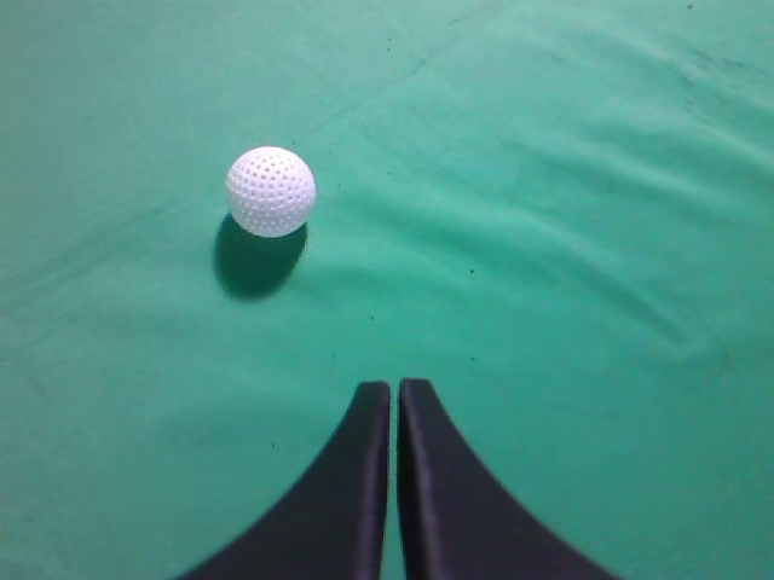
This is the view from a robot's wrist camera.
Q: how should u move the fingers to reach the dimpled white ball seen at (270,181) (side, height, depth)
(Unit: centimeters) Reply in plain English.
A: Go 5.2 cm left, 1.8 cm up and 14.4 cm forward.
